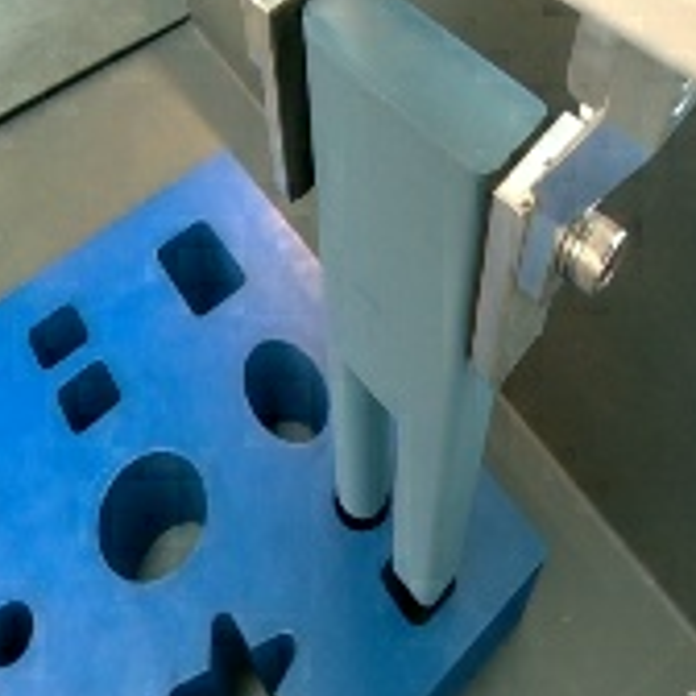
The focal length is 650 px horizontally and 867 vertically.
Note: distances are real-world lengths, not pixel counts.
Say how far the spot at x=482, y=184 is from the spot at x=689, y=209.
Around 6.2in, point to point.
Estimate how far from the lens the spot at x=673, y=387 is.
It's roughly 10.1in from the lens.
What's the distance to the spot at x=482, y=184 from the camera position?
Close to 4.3in.
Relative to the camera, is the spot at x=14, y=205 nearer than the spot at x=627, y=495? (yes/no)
No.
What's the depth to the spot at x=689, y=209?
About 9.0in.
